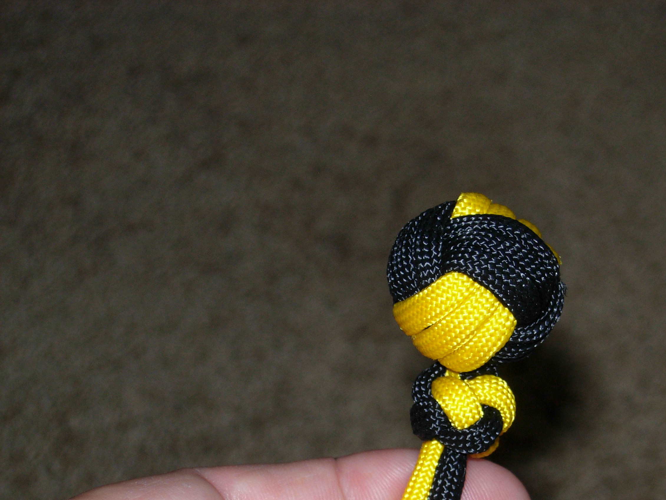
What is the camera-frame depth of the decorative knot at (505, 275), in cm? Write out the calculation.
Opposite edges: (409, 221), (548, 336)
Real size across the line of sight: about 2.6 cm
Apparent size = sqrt((548 - 409)^2 + (336 - 221)^2) = 180 px
Focal length: about 2470 px
Distance = focal length * real size / apparent size = 2470 * 2.6 / 180 = 35.7 cm
